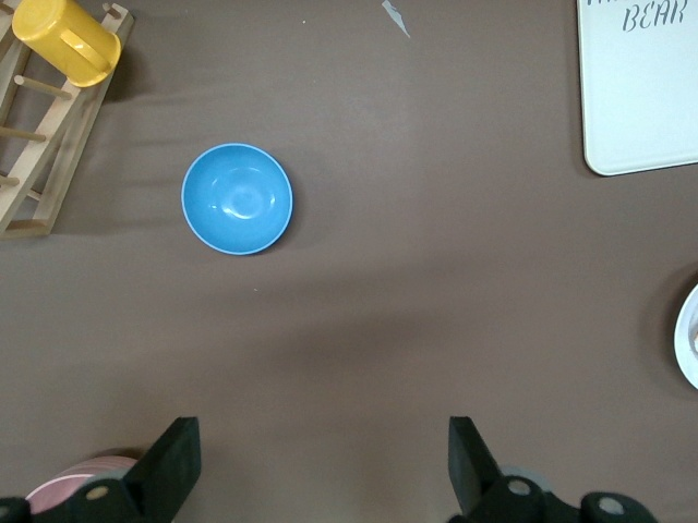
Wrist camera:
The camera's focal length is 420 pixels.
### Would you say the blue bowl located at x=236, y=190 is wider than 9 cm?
Yes.

